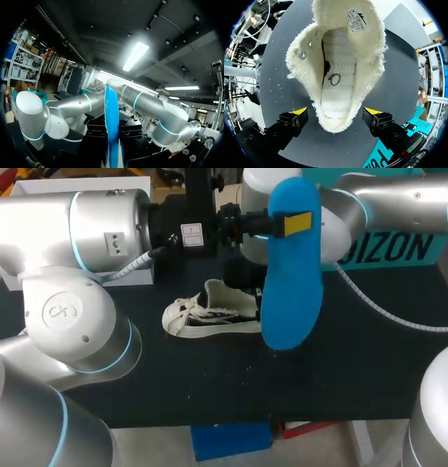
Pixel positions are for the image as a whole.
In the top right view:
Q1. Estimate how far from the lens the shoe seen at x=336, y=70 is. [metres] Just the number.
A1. 0.156

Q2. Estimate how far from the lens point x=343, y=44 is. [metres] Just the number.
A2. 0.158

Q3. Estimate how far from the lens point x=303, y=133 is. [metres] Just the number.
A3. 0.150

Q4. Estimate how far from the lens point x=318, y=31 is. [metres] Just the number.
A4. 0.079

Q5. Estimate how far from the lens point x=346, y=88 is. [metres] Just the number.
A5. 0.155

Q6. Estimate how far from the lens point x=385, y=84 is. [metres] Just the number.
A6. 0.169

